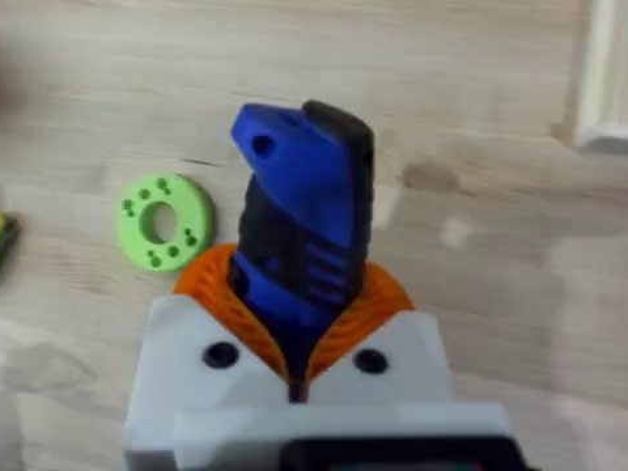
Q1. If I'm looking through this camera, how far away is the spot at pixel (33, 331), in cm? Just the number.
A1. 45.7

Q2. If I'm looking through this camera, how far away is the spot at pixel (357, 75), in cm? Just the number.
A2. 40.3

Q3. If I'm looking through this camera, how far away is the spot at pixel (213, 160), in cm? Just the number.
A3. 42.5

Q4. If I'm looking through this camera, how far away is the spot at pixel (164, 21), in cm? Just the number.
A4. 43.5

